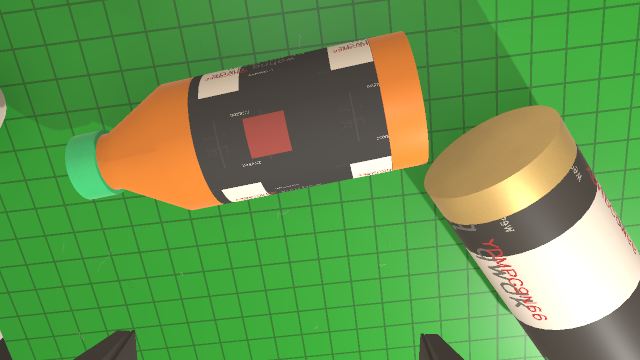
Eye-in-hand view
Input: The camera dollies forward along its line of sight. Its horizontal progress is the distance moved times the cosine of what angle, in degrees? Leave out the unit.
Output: 69
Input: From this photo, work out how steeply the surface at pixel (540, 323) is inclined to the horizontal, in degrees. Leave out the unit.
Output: 47
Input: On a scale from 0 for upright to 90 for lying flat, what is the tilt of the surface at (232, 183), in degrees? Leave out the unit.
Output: 63
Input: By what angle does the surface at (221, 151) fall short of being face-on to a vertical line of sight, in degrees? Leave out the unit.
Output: 3
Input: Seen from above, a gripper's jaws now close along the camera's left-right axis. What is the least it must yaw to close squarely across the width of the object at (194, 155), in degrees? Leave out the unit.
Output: 76
